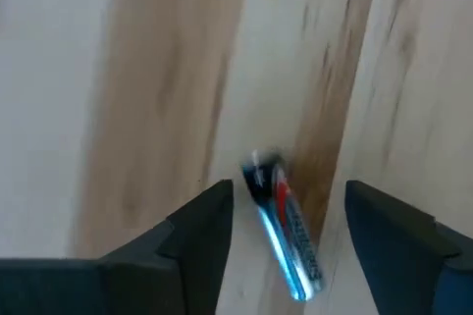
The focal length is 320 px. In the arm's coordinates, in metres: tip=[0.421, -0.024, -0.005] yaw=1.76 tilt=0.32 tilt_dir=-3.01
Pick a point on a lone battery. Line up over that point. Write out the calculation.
Lone battery: pixel (283, 241)
Where the gripper would land: (294, 196)
Error right in the picture ≈ -0.005 m
Error up in the picture ≈ -0.013 m
Picture right, in the arm's axes = (cos(yaw), sin(yaw)) = (cos(1.76), sin(1.76)) = (-0.188, 0.982)
Picture up, in the arm's axes = (-sin(yaw), cos(yaw)) = (-0.982, -0.188)
Move = error right × picture right + error up × picture up = -0.005 × (-0.188, 0.982) + (-0.013) × (-0.982, -0.188) = (0.014, -0.002) m
Goal = tip + move = (0.421, -0.024) + (0.014, -0.002) = (0.435, -0.026) m
Length of the move = √(0.014² + (-0.002)²) = 0.014 m
Lined up to begin with (within 0.02 m)? 0.014 < 0.02, so yes
